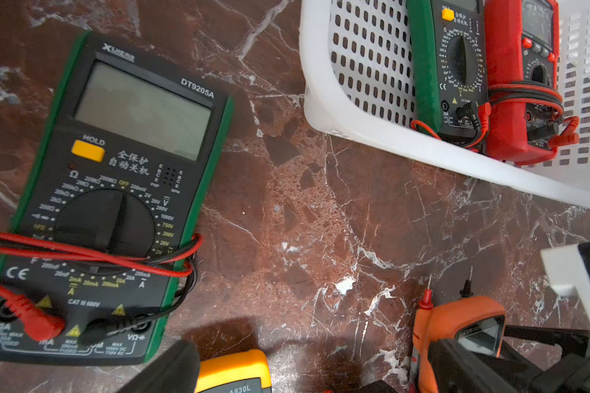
If the arm drove the camera straight at either of the red multimeter located at (525, 140) or the green multimeter located at (137, 128) at the same speed, which would leave less time to stop before impact? -> the green multimeter
If a card slides sideways across the lens and the green multimeter located at (137, 128) is still visible after the red multimeter located at (525, 140) is hidden, which side did the card come from, left or right? -> right
Imagine walking toward the camera from a point far beyond both objects along its line of sight. Which would you reach first, the red multimeter located at (525, 140) or the green multimeter located at (137, 128)? -> the red multimeter
To drag the red multimeter located at (525, 140) away from the centre of the photo, which way should it be pulled, right or left? -> right
From the point of view of a person staring straight into this camera, is the green multimeter located at (137, 128) toward their left or right? -> right
